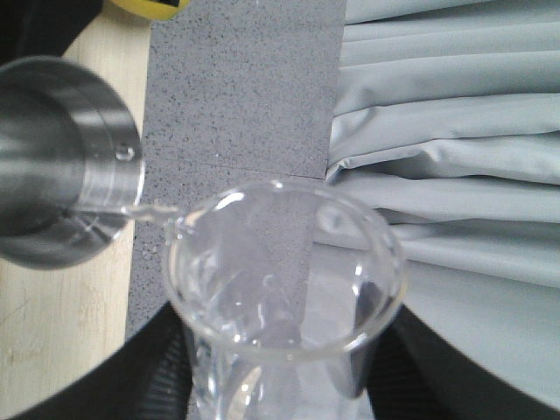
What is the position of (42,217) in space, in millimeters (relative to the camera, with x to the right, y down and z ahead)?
(-65, 4, 116)

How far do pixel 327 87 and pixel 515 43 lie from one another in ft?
0.685

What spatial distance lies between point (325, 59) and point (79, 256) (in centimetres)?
47.1

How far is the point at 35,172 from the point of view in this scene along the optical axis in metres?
0.117

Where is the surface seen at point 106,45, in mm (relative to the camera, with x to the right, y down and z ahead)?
(-102, -89, 248)

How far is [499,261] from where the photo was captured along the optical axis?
0.459 metres

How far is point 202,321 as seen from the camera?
0.324 ft

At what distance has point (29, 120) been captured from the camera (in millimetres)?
111

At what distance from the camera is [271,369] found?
0.085 m

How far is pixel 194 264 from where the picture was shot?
9.8cm

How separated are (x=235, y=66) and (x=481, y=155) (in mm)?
273

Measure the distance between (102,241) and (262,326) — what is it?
0.048m

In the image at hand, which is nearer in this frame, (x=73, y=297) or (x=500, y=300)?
(x=73, y=297)

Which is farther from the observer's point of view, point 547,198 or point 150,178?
point 547,198

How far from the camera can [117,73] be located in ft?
0.842

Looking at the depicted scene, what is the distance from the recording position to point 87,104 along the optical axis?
108 millimetres

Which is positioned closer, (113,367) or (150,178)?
(113,367)
